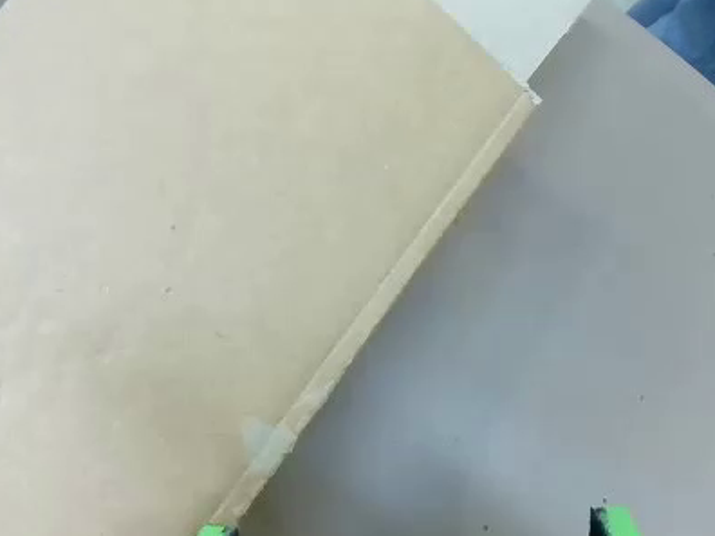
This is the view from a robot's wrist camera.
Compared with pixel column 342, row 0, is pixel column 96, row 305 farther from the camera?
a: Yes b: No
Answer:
b
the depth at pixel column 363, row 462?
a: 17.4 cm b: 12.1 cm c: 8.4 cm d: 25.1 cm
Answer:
d
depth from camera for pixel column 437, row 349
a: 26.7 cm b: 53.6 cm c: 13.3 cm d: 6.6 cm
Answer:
a
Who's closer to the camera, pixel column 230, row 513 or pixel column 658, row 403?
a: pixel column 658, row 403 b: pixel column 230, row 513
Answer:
b
